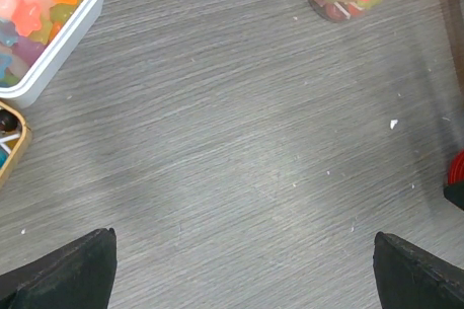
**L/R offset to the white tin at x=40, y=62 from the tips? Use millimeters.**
113 mm left.

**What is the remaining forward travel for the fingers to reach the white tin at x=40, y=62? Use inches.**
Around 4.8 in.

